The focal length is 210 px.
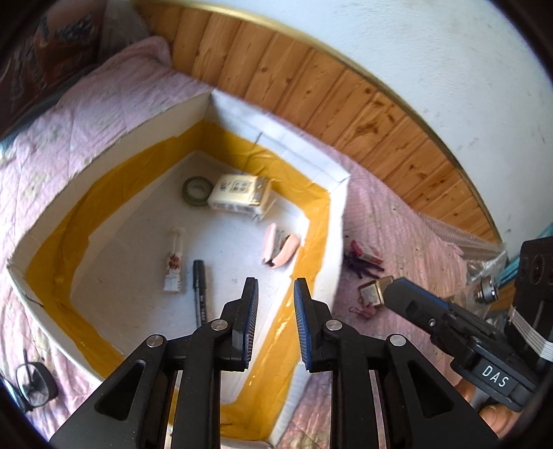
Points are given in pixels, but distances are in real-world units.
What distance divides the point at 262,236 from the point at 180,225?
115 millimetres

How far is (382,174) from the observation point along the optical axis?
0.55 m

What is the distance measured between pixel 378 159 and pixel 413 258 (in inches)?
11.12

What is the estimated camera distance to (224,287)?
0.24 m

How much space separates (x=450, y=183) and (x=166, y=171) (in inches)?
28.36

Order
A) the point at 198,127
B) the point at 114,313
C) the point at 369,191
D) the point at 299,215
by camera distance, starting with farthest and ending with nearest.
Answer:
the point at 369,191 → the point at 299,215 → the point at 198,127 → the point at 114,313

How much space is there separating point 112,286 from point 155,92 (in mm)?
435

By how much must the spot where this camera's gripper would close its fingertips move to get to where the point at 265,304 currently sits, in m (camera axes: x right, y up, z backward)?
(-0.010, -0.060, -0.126)

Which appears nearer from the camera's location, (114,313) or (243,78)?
(114,313)

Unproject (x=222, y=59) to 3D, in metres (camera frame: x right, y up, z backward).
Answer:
(-0.131, 0.436, -0.410)

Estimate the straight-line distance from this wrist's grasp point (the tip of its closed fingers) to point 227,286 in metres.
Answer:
0.14

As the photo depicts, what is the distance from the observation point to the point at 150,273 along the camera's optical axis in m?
0.21

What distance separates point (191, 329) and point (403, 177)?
2.064 feet

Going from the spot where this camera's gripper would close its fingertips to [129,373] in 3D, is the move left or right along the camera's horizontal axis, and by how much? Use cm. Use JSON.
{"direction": "left", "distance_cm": 4.9}

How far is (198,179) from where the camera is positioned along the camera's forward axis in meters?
0.29

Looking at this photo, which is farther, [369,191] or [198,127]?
[369,191]

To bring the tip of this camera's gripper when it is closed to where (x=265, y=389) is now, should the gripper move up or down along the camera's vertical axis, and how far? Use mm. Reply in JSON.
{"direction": "down", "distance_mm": 102}

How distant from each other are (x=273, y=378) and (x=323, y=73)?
0.56 m

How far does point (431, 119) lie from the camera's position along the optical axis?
1.233 feet

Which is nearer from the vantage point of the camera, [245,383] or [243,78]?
[245,383]

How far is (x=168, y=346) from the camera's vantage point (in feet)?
0.22

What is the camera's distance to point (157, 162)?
0.23 meters

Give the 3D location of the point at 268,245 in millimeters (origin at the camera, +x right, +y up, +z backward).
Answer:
(-6, -21, -278)

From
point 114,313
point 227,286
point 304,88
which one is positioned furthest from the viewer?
point 304,88

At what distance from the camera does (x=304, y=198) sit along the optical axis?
1.048 feet

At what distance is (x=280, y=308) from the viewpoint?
0.24 metres

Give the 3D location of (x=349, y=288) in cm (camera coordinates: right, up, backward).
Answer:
(12.5, -9.8, -32.5)
